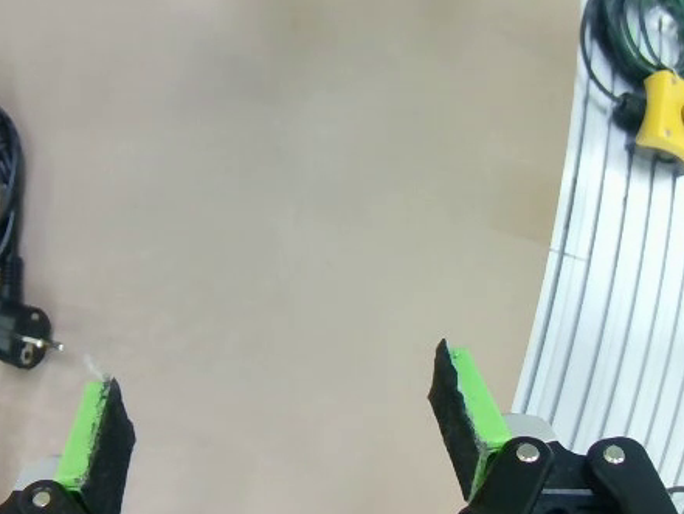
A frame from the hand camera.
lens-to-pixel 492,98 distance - 13.6 in.
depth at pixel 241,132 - 13.0 in.
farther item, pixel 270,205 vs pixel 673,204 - Pixel 673,204.
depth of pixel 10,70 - 12.5 in.
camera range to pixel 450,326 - 13.1 in.
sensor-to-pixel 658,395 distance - 19.6 in.
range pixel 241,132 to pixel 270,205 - 1.9 in.
